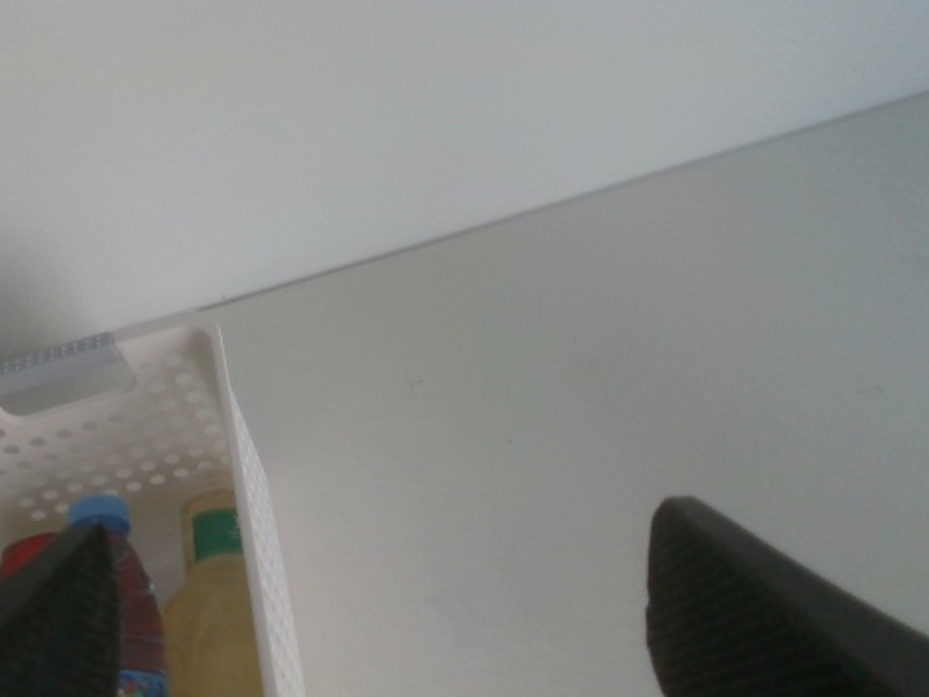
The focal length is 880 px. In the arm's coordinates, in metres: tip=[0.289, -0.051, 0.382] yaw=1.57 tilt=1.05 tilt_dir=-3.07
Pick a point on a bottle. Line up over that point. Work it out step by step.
Bottle: at (215, 665)
Spot straight below the gripper: below the image
Gap right in the image ≈ -0.118 m
Gap up in the image ≈ 0.096 m
Image right, in the arm's axes = (cos(yaw), sin(yaw)) = (cos(1.57), sin(1.57)) = (0.001, 1.000)
Image up, in the arm's axes = (-sin(yaw), cos(yaw)) = (-1.000, 0.001)
Move = gap right * image right + gap up * image up = -0.118 * (0.001, 1.000) + 0.096 * (-1.000, 0.001) = (-0.096, -0.118) m
New position = tip + move = (0.289, -0.051) + (-0.096, -0.118) = (0.193, -0.169) m
Length of the move = sqrt((-0.096)^2 + (-0.118)^2) = 0.152 m
Lined up before the move (within 0.02 m)? 0.152 >= 0.02, so no
